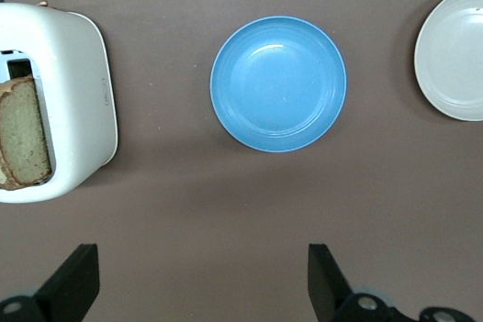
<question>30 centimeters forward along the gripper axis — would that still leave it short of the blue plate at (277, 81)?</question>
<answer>yep</answer>
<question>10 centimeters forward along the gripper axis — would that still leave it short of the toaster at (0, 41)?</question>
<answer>yep</answer>
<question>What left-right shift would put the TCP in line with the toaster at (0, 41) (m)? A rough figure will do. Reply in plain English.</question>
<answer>Lining my fingers up with the toaster at (0, 41) takes a sideways move of 0.23 meters to the left.</answer>
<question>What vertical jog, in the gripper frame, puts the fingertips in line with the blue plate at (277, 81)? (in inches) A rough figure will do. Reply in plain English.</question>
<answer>The gripper's vertical error to the blue plate at (277, 81), expressed in its own frame, is 3 inches up.</answer>
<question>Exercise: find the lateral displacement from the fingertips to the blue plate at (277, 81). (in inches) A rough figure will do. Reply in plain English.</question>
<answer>Relative to the jaws, the side-to-side position of the blue plate at (277, 81) is 3 inches to the right.</answer>
